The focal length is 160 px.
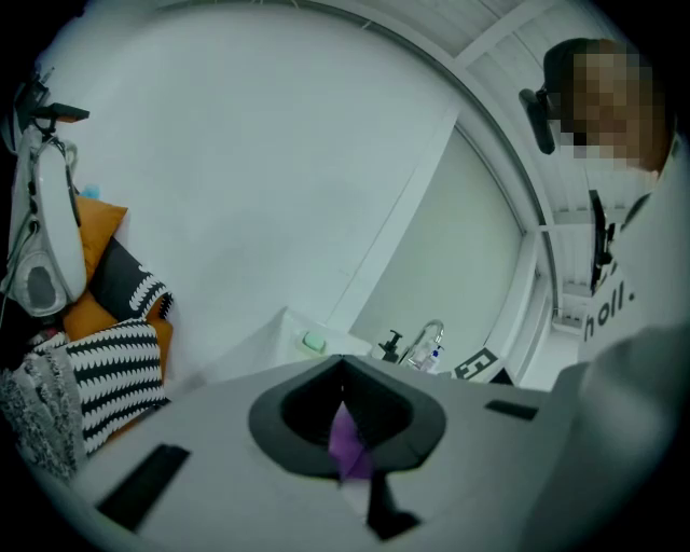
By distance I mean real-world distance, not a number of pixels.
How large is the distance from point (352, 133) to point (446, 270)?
36.50 inches

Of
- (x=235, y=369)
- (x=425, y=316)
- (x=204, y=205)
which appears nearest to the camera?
(x=204, y=205)

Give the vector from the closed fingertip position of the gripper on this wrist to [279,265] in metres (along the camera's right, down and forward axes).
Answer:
(-0.215, -0.089, 0.403)

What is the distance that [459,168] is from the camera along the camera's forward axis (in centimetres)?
91.0

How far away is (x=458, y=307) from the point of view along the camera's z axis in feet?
3.384

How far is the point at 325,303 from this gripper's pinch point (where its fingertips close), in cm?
46.3

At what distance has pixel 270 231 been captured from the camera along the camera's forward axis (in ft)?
1.620

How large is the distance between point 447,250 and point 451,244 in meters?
0.054

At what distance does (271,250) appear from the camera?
1.644ft

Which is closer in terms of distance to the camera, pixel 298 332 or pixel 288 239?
pixel 298 332

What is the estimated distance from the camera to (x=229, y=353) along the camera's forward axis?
491 millimetres

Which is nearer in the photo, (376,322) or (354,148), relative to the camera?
(354,148)

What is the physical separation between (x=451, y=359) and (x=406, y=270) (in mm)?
940

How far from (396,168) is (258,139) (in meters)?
0.548

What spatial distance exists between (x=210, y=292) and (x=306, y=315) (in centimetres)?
34.1

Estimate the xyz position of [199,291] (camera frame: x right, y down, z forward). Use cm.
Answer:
(-48.5, 5.1, 44.6)

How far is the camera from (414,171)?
616 mm

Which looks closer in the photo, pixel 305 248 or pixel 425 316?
pixel 305 248

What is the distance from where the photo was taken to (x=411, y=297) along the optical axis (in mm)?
885

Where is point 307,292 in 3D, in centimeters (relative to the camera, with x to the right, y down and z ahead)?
(-12.0, 5.6, 54.6)

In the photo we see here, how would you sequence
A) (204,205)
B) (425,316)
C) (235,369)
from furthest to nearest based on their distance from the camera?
(425,316) → (235,369) → (204,205)

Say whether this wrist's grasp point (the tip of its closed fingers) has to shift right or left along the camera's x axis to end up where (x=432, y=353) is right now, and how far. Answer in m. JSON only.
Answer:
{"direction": "right", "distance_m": 0.406}

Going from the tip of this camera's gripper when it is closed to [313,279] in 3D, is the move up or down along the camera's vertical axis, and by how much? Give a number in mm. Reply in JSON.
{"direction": "up", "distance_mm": 42}

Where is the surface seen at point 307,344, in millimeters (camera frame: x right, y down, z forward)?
(-96, 187, 421)

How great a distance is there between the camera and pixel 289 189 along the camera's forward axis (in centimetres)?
49.5

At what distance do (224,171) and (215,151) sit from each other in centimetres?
10.6

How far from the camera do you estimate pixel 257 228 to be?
0.481 metres
